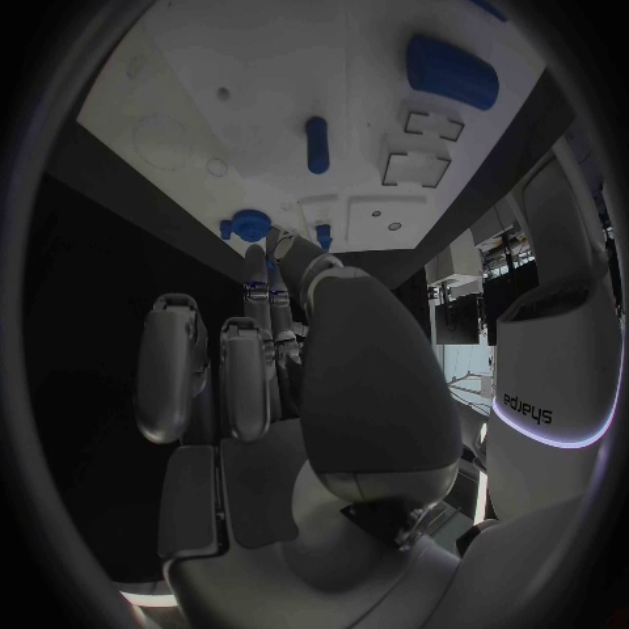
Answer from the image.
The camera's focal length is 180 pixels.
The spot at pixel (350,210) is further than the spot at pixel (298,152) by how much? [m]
~0.093 m
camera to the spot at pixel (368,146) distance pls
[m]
~0.138 m
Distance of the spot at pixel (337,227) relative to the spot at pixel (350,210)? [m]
~0.045 m
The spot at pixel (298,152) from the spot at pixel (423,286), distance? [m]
~1.476 m
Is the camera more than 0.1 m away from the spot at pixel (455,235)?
yes
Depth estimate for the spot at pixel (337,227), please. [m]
~0.271 m
